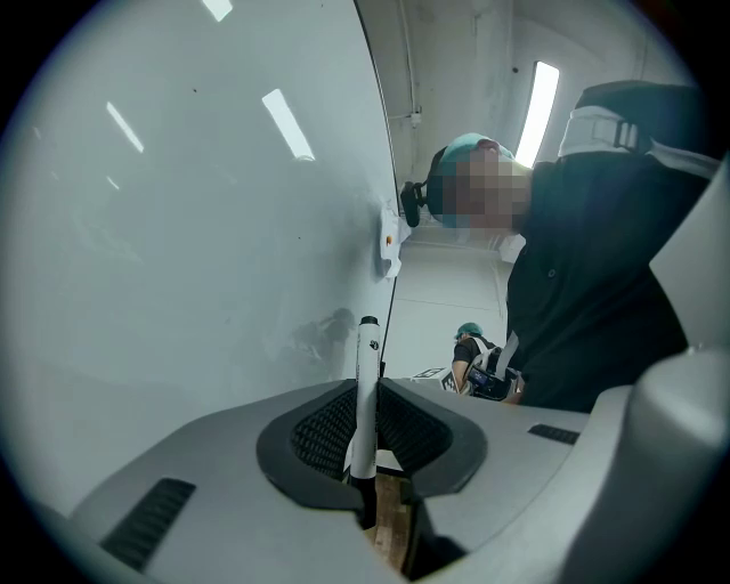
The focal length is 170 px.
[request] If I drew a straight line from the surface at (380,274) to the surface at (262,217), how long would it be?
[reply] 35.8 centimeters
[request] Do you have the whiteboard marker in sight?
[reply] yes
[request] What depth does the camera see the surface at (311,175) at?
[reply] 14.3 centimeters
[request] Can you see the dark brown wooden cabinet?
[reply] no
